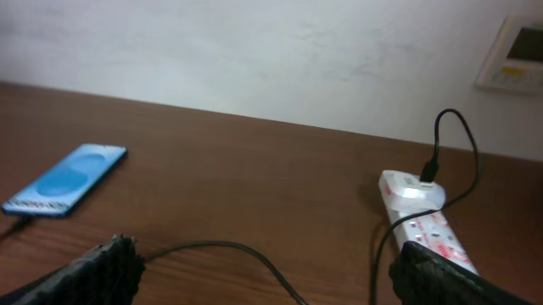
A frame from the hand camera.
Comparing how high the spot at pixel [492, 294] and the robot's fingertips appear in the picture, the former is lower.
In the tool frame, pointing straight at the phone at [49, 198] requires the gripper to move down.
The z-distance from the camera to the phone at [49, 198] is 326 millimetres.
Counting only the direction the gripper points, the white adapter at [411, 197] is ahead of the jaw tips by 213 millimetres.
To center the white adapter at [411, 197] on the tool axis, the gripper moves 174 millimetres to the right and 121 millimetres down.
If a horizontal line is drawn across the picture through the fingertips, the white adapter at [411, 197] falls above it.
